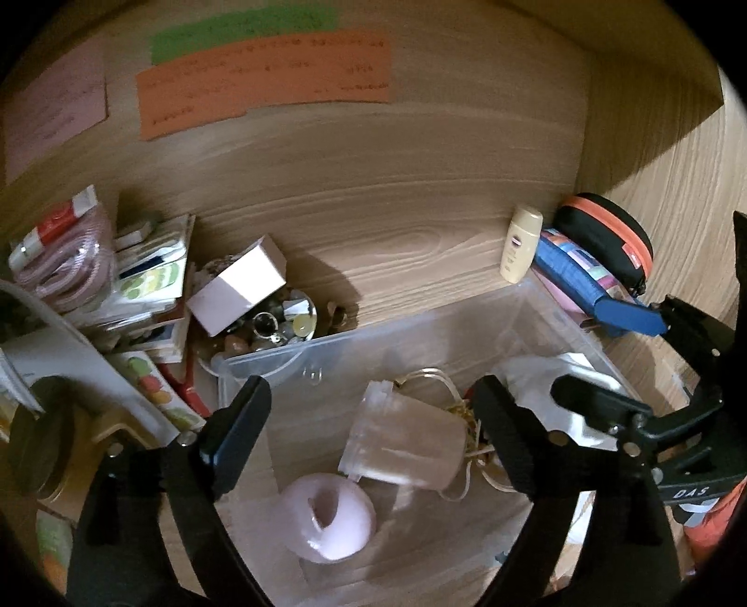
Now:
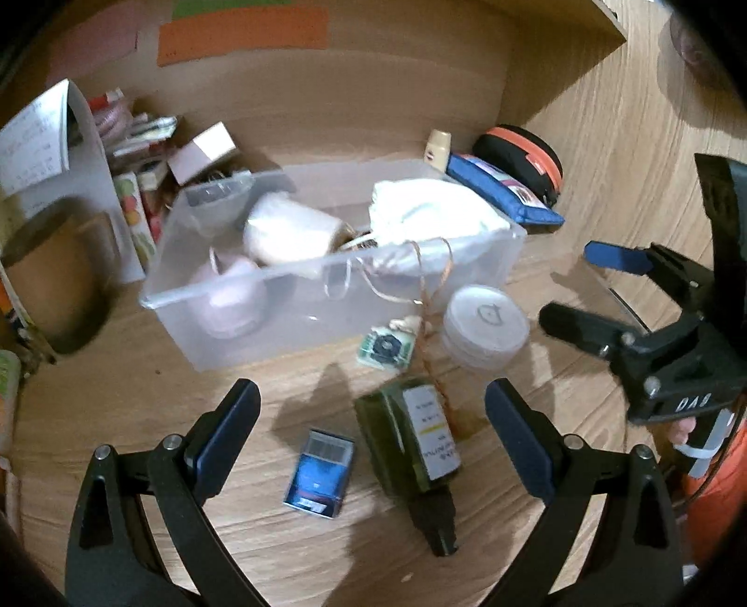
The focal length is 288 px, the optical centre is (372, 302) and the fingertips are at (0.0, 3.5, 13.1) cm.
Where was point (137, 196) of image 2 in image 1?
[157, 373]
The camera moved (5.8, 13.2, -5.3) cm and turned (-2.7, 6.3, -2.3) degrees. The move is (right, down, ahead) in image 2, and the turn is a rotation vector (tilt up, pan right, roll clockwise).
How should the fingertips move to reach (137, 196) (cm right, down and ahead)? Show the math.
Match in image 1: (157, 373)
Lens distortion: too large to triangulate
Estimated depth ≈ 18.2 cm
Right of the camera ≈ -21.4 cm
Down from the camera ≈ -9.7 cm
Offset = (right, down, depth) − fingertips = (-21.4, -9.7, 18.2) − (0.0, 3.5, 13.1) = (-21.4, -13.2, 5.1) cm
Would the fingertips close on that exact spot? no
